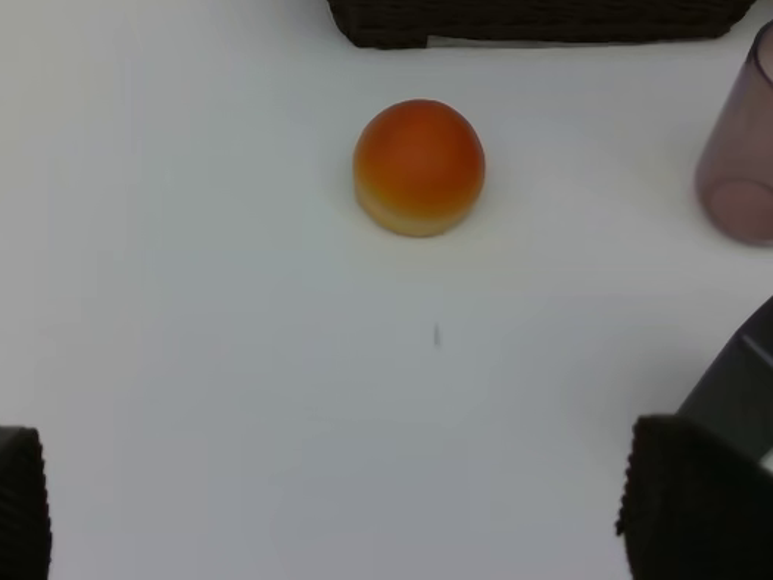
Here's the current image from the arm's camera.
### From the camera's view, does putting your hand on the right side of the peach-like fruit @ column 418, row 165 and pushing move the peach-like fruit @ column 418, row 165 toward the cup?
no

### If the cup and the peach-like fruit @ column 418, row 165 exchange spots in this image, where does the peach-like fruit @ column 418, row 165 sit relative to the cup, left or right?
right

